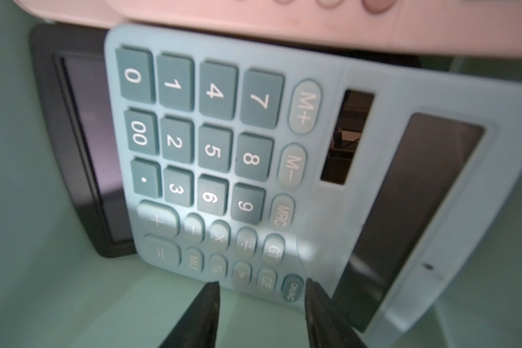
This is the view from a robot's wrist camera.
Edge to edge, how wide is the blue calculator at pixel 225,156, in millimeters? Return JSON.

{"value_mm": 144}

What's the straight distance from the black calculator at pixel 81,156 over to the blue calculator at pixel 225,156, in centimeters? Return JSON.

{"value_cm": 7.9}

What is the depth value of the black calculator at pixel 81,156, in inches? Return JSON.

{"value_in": 4.0}

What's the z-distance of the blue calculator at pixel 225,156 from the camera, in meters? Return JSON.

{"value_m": 0.084}

